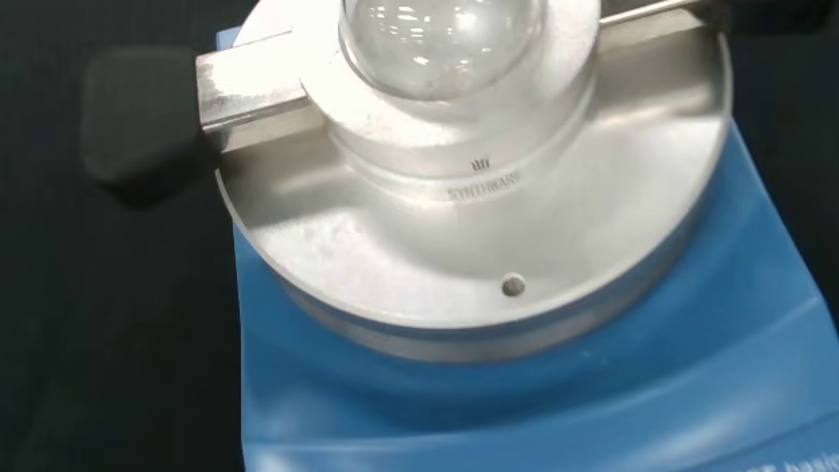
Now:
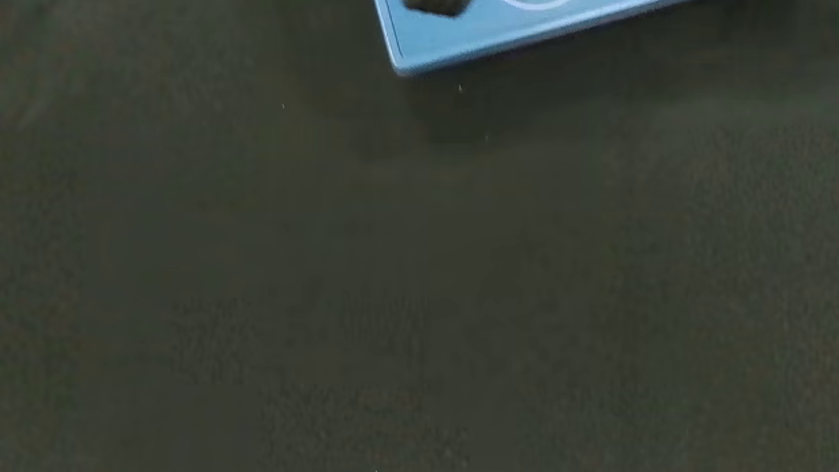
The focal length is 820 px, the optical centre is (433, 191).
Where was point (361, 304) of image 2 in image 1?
out of view
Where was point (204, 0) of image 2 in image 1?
out of view
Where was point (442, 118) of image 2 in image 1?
out of view
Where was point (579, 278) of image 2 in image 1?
out of view
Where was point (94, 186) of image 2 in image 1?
out of view
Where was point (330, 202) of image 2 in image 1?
out of view
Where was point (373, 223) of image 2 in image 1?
out of view
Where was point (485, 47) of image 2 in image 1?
out of view
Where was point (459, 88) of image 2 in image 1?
out of view
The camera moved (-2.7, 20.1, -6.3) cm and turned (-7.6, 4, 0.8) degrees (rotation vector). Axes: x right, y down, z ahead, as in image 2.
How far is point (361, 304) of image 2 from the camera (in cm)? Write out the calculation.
Match in image 1: out of view, so can't triangulate
Depth by eye ≈ 28.1 cm
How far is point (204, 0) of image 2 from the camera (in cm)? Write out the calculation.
Match in image 1: out of view, so can't triangulate
Depth by eye ≈ 32.5 cm
